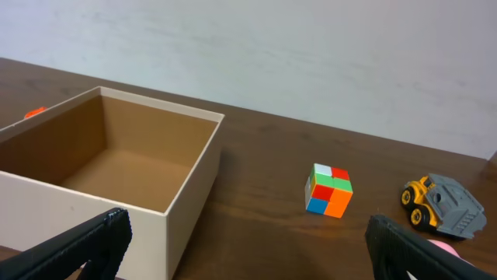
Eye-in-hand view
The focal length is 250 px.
Which direction, right or left, do you sweep the toy to get it closer to the gripper, as the camera sees it?
Left.
Would choosing the multicoloured cube located at (328,187) be an error if the request was for whichever of the multicoloured cube located at (328,187) and the toy is further right in the image?
Yes.
To turn away from the multicoloured cube located at (328,187), should the wrist camera pan left or right?
Left.
